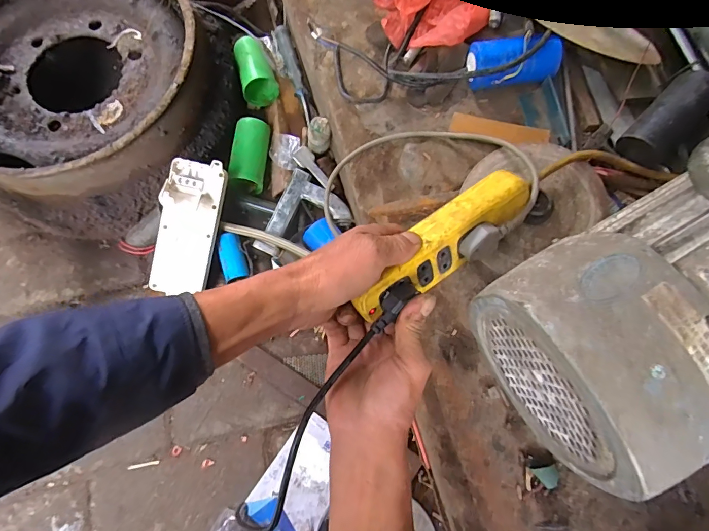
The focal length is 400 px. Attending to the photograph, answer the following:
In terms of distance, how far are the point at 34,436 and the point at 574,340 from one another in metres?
0.301

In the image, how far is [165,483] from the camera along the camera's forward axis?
1.770 ft

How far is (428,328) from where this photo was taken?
0.433 m

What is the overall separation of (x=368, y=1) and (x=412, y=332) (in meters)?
0.469

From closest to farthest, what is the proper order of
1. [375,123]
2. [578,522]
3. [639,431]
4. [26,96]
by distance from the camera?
1. [639,431]
2. [578,522]
3. [375,123]
4. [26,96]

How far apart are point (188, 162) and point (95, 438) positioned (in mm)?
429

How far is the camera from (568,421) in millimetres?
294

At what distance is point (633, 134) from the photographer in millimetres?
428

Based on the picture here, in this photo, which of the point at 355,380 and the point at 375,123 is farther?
the point at 375,123

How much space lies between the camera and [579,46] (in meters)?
0.485

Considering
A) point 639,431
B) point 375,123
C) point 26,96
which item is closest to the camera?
point 639,431

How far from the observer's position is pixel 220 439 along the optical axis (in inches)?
21.69

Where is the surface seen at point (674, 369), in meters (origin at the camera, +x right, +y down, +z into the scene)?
(0.185, 0.060, 0.231)

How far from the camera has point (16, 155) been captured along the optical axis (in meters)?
0.550

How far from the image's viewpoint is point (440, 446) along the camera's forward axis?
0.448 meters

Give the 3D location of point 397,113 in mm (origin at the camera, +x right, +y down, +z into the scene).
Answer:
(53, -188, 492)

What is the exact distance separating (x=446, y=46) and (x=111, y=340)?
1.543 ft

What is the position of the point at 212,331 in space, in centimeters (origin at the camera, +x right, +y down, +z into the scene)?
(-9.3, 4.3, 26.1)

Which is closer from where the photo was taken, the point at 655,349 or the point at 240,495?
the point at 655,349

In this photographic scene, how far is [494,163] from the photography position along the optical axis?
0.423 metres

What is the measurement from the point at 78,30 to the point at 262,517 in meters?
0.761

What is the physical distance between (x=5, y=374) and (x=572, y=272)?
0.328 meters

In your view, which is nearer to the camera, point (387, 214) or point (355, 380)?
point (355, 380)
